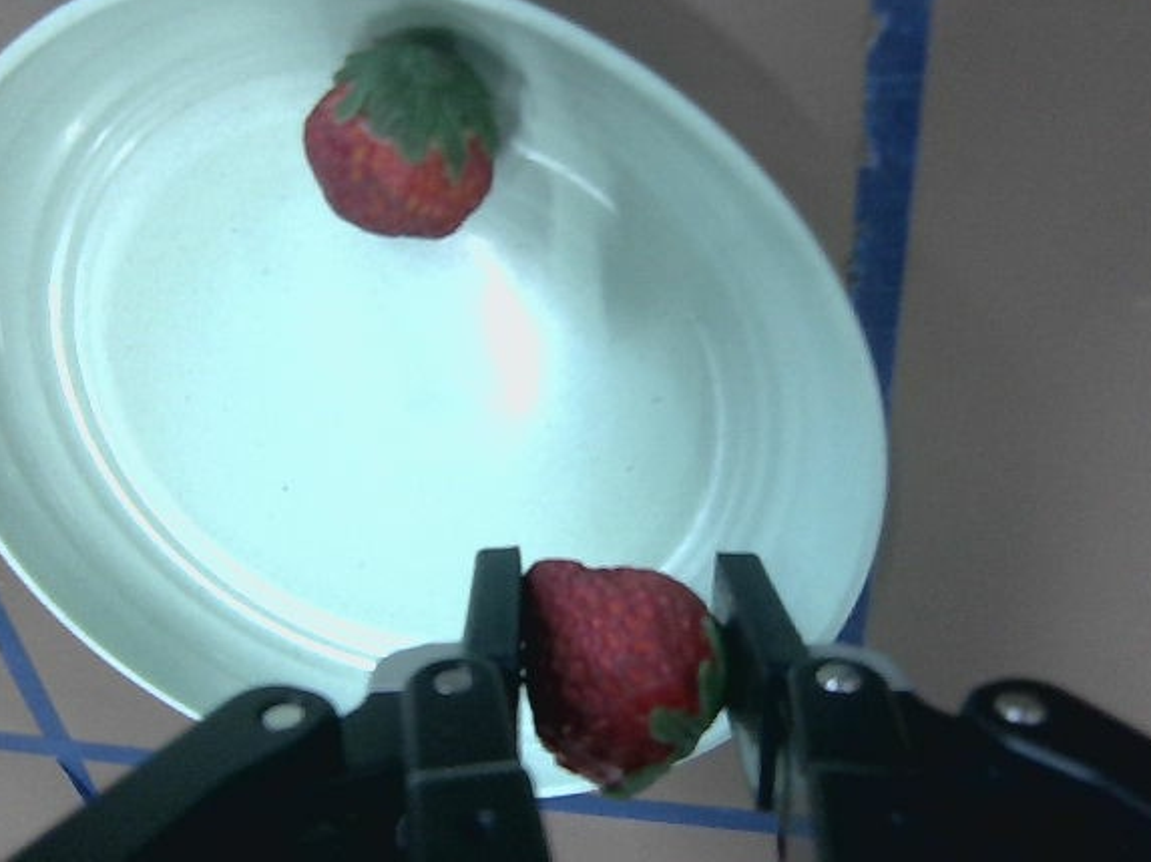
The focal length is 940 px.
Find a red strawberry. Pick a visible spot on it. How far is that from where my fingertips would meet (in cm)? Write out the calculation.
Where the fingertips would meet: pixel (622, 604), depth ~ 15.9 cm
Red strawberry: pixel (621, 645), depth ~ 13.5 cm
Ahead = object depth - fingertip depth = 13.5 - 15.9 = -2.4 cm
Right of the fingertips ~ -0.2 cm
Down from the fingertips ~ 0.0 cm
Distance = sqrt(ahead**2 + right**2 + down**2) = sqrt((-2.4)**2 + (-0.2)**2 + 0.0**2) = 2.4 cm
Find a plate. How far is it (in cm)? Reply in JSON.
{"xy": [242, 424], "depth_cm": 21.5}
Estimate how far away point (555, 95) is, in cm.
15.7
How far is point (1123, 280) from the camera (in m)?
0.172
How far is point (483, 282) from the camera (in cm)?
18.7
